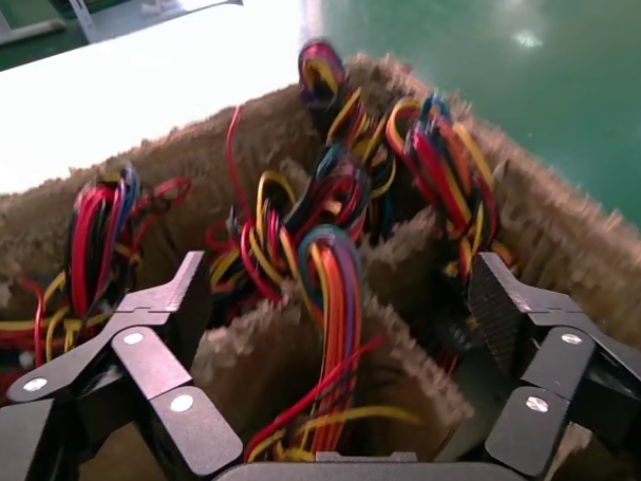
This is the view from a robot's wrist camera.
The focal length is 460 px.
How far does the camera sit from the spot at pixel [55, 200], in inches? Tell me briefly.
In this image, the depth of the spot at pixel [55, 200] is roughly 8.0 inches.
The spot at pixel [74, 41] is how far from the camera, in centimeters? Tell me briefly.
The spot at pixel [74, 41] sits 193.2 centimeters from the camera.
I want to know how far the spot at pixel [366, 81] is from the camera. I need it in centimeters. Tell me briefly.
The spot at pixel [366, 81] sits 25.2 centimeters from the camera.
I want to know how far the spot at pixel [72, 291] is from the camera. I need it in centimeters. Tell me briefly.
The z-distance from the camera to the spot at pixel [72, 291] is 18.9 centimeters.
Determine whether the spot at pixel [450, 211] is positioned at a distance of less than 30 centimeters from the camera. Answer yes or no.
yes
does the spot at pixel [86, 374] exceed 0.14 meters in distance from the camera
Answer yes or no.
no
